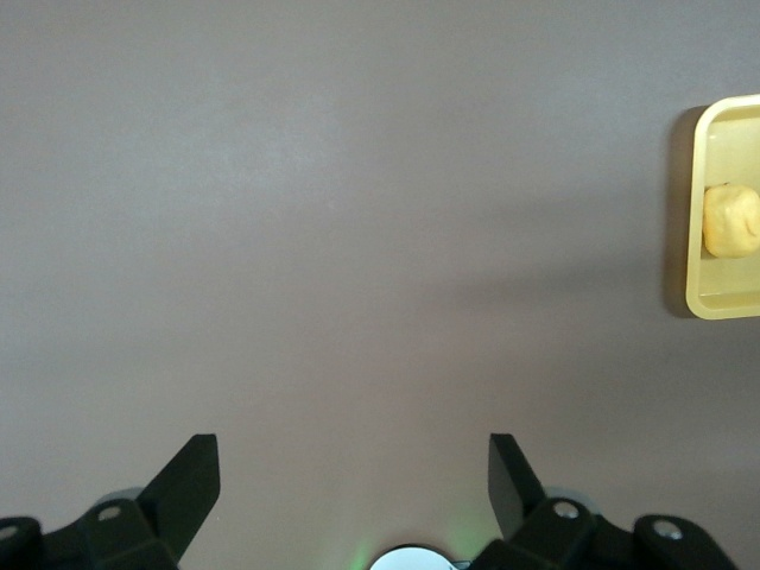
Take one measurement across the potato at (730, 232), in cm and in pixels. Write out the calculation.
Real span ≈ 8.6 cm
Endpoints: (730, 184), (730, 258)
Span in pixels = 258 - 184 = 74 px
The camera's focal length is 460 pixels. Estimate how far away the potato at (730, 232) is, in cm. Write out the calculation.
Distance from the camera = focal length * real span / span in pixels = 460 * 8.6 / 74 = 53.5 cm
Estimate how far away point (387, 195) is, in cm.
57.4
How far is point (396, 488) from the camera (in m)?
0.654
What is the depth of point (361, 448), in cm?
64.4
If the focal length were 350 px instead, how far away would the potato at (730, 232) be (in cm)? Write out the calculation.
Distance from the camera = focal length * real span / span in pixels = 350 * 8.6 / 74 = 40.7 cm
